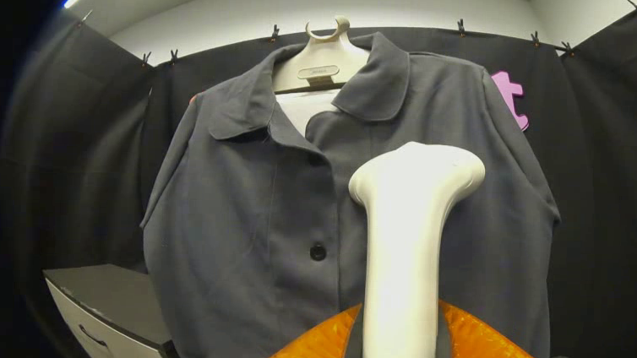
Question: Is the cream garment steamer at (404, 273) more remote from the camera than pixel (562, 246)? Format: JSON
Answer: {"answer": false}

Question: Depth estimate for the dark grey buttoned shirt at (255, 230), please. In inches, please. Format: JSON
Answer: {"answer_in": 10.5}

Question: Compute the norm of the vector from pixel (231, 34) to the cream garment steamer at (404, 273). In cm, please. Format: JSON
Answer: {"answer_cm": 221.7}

